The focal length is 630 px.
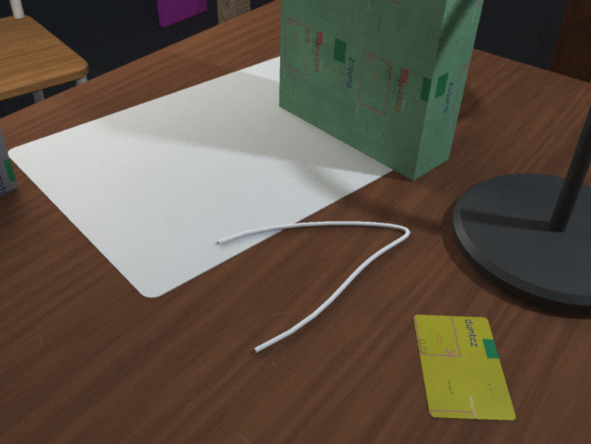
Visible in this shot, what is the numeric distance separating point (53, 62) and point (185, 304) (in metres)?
1.288

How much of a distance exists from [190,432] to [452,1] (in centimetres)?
36.7

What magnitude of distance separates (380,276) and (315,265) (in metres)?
0.052

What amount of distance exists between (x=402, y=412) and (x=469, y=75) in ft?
1.642

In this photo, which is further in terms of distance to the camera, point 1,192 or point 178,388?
point 1,192

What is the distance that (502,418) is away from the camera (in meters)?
0.396

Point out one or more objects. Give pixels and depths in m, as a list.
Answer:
- card (462, 368): 0.425 m

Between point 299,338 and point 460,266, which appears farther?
point 460,266

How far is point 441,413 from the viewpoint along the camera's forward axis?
39.7 centimetres

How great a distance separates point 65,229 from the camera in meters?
0.523

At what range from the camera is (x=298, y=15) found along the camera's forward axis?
612 mm

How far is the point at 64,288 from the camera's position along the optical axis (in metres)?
0.470

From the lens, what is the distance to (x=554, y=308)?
464 millimetres

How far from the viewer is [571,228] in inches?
20.42

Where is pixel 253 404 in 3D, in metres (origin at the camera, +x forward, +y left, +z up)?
(0.398, 0.026, -0.114)

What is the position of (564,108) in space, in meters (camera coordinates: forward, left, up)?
(0.717, -0.304, 0.128)

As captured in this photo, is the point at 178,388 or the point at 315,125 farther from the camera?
the point at 315,125

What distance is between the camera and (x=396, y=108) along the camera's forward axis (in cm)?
57.0
